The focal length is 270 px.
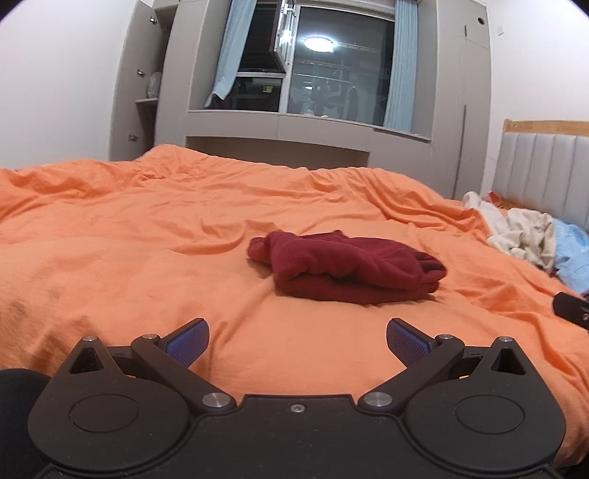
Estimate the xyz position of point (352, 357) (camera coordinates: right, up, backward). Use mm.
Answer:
(38, -76, -191)

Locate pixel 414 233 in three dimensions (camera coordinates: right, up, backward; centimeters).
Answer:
(30.6, 5.6, -70.0)

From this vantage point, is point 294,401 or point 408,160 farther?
point 408,160

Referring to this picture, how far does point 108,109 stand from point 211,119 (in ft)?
2.75

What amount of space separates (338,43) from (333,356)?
122.18 inches

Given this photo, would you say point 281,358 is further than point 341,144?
No

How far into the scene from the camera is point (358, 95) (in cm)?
248.0

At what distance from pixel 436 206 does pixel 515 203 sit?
2.503 feet

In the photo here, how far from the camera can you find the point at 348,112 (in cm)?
254.6

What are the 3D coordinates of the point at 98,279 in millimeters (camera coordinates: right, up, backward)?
(-172, -21, -188)

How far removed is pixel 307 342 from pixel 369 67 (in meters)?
3.06

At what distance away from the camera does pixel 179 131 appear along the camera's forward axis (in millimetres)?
1799

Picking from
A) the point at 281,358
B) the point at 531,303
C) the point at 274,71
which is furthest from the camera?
the point at 274,71

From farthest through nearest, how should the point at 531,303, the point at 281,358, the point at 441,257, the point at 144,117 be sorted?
the point at 144,117, the point at 441,257, the point at 531,303, the point at 281,358

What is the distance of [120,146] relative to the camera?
1.73 m

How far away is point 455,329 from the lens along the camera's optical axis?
0.25 m

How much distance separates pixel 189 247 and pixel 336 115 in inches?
102.37

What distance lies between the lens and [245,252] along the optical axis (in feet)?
1.68

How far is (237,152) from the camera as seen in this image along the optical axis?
201.8 cm

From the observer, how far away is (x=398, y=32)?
185.7cm

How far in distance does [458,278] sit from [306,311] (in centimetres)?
38.3

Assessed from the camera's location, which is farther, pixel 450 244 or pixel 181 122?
pixel 181 122

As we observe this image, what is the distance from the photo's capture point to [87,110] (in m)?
1.25
